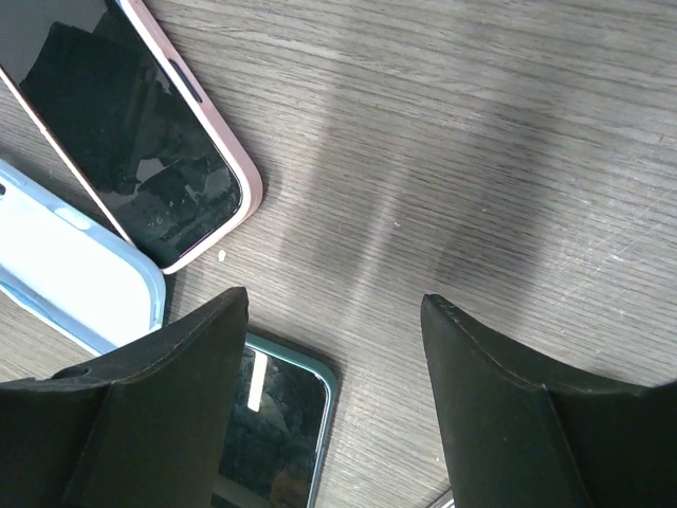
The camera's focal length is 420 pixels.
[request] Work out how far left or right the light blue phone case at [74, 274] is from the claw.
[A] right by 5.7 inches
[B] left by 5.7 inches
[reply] B
